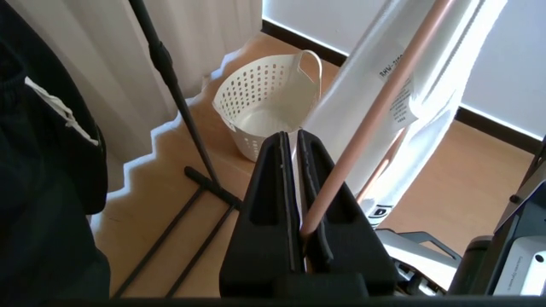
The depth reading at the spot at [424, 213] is 45 inches.
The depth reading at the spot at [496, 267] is 12 inches.
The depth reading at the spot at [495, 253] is 13 inches.
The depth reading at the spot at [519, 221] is 13 inches.
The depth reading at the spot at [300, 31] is 59 inches.
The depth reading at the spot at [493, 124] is 50 inches.
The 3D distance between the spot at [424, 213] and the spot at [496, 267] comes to 37 inches.
